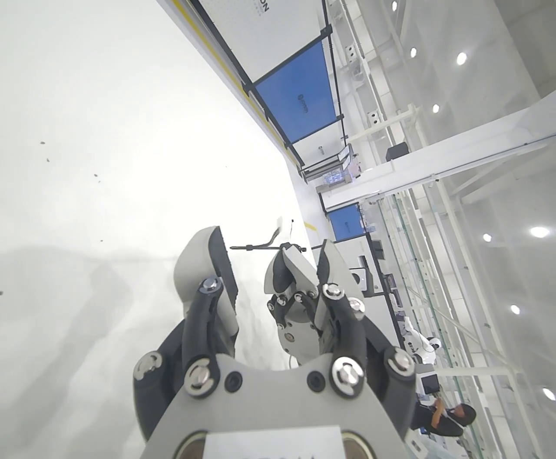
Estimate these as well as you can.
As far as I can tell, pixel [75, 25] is 15 centimetres from the camera.
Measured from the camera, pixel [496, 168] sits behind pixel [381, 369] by 293 centimetres.
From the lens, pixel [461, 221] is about 360 centimetres away.
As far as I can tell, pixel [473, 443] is 354 centimetres from the camera.
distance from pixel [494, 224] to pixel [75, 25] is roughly 490 centimetres
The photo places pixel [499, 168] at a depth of 296 centimetres.
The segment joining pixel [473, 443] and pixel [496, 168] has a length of 493 centimetres.
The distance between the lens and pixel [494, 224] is 322 centimetres.
